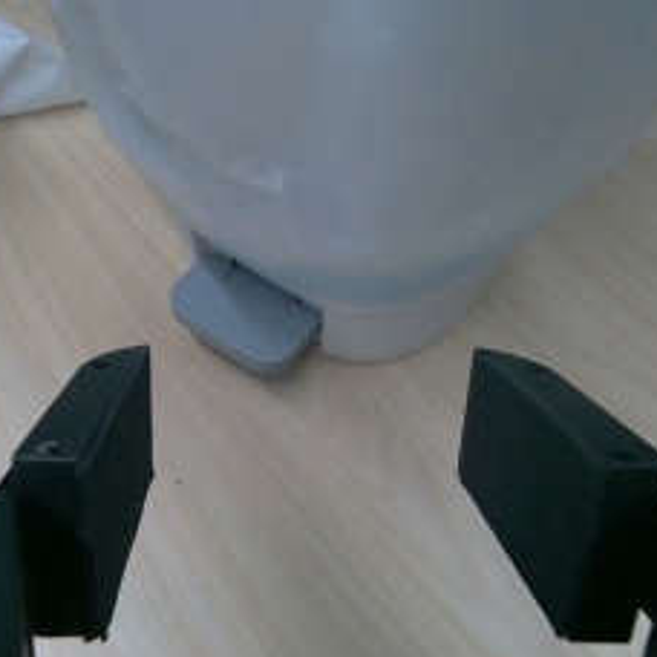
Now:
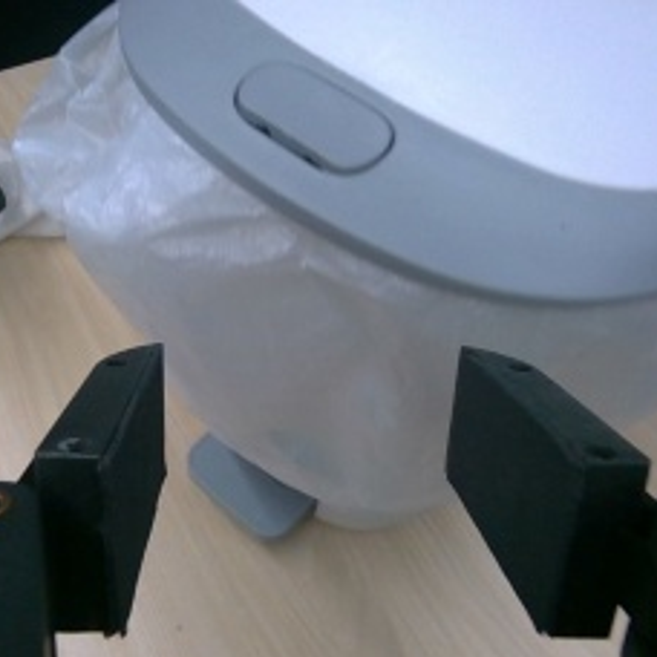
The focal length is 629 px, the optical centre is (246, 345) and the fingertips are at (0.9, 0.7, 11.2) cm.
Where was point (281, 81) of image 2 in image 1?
out of view
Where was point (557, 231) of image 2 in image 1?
out of view
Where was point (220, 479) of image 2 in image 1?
[209, 314]
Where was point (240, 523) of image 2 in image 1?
[236, 363]
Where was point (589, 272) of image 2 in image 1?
out of view
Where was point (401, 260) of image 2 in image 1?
out of view
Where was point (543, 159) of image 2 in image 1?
out of view
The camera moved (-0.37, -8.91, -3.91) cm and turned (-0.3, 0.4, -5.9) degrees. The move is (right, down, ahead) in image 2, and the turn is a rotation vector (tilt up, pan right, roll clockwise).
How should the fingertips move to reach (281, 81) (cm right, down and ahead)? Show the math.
In image 1: out of view, so can't triangulate
Depth ~ 15.3 cm
Right of the camera = (x - centre x) * depth / focal length = (281 - 246) * 15.3 / 629 = 0.9 cm
Down from the camera = (y - centre y) * depth / focal length = (81 - 345) * 15.3 / 629 = -6.4 cm
From the fingertips = (right, down, depth) - fingertips = (0.9, -6.4, 15.3) - (0.9, 0.7, 11.2) = (0.0, -7.1, 4.1) cm
Between the fingers? no
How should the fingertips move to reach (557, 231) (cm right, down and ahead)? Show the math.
In image 1: out of view, so can't triangulate
Depth ~ 13.4 cm
Right of the camera = (x - centre x) * depth / focal length = (557 - 246) * 13.4 / 629 = 6.6 cm
Down from the camera = (y - centre y) * depth / focal length = (231 - 345) * 13.4 / 629 = -2.4 cm
From the fingertips = (right, down, depth) - fingertips = (6.6, -2.4, 13.4) - (0.9, 0.7, 11.2) = (5.7, -3.1, 2.2) cm
Between the fingers? no
